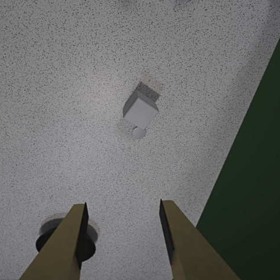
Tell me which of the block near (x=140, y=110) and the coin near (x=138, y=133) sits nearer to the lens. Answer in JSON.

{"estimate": "block"}

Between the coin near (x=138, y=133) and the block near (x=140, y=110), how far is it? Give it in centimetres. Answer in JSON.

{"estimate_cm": 6.5}

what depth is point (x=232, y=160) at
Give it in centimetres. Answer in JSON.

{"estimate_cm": 125.0}

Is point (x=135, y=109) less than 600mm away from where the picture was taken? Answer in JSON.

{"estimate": true}

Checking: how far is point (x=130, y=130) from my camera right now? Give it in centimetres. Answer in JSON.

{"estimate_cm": 32.8}

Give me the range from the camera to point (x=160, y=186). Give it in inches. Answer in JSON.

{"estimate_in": 15.8}

